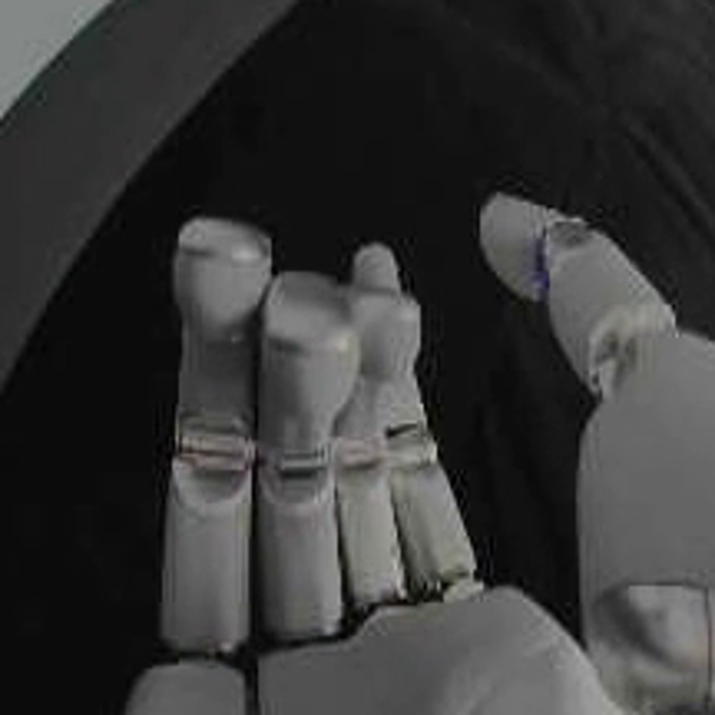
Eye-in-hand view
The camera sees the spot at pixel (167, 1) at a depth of 208 millimetres.
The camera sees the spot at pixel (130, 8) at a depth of 188 millimetres.
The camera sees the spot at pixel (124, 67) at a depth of 214 millimetres.
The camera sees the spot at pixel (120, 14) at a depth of 185 millimetres.
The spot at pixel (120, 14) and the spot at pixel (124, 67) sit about 31 millimetres from each other.
